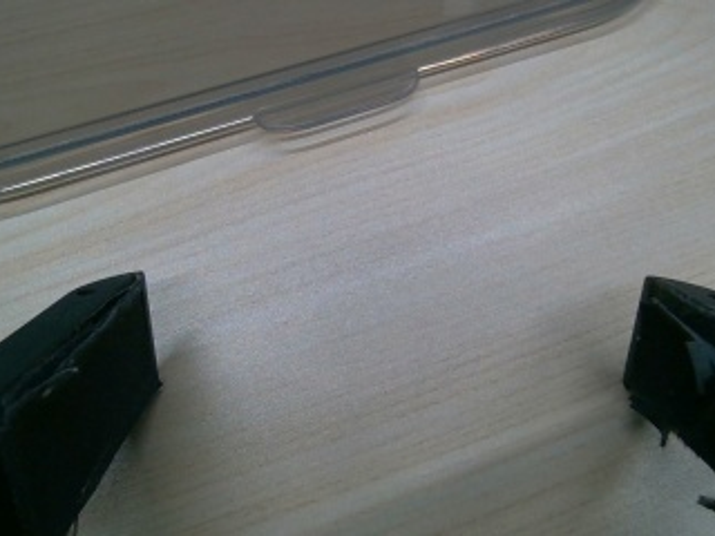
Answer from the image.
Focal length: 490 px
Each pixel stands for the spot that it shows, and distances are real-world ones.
How far are the point at x=334, y=400 and the point at x=465, y=257 from each other? Reply in plain English.
Approximately 4.3 cm.

Tell me the distance between the point at x=63, y=358 and the point at x=54, y=32. Reply in plain English.
It comes to 12.0 cm.

Give me the range from the camera to the point at x=271, y=465. Reply in plain English.
Depth: 8.9 cm.

Find the depth of the point at x=54, y=32. Reply in plain English.
Roughly 13.8 cm from the viewpoint.

Camera-to-point at x=63, y=358 range? Reply in plain English.
Looks like 6.3 cm.

Checking: how far is the point at x=465, y=257 from my camera right now? Reply in plain English.
11.0 cm, roughly.

What's the depth of the point at x=139, y=369 in this frame? Reply in plain English.
Roughly 8.0 cm.

